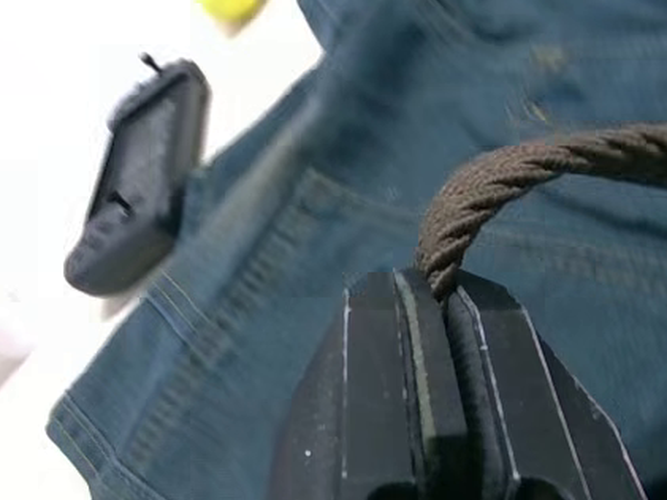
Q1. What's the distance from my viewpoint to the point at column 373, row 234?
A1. It's roughly 10.0 inches from the lens.

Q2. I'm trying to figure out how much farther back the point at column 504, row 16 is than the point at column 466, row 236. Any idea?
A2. It's 7.4 inches deeper.

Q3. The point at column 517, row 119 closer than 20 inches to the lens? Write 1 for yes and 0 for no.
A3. 1

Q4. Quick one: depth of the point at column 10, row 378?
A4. The point at column 10, row 378 sits about 22.1 inches away.

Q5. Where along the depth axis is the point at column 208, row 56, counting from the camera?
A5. Its depth is about 23.8 inches.

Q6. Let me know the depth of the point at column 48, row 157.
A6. Looks like 22.4 inches.

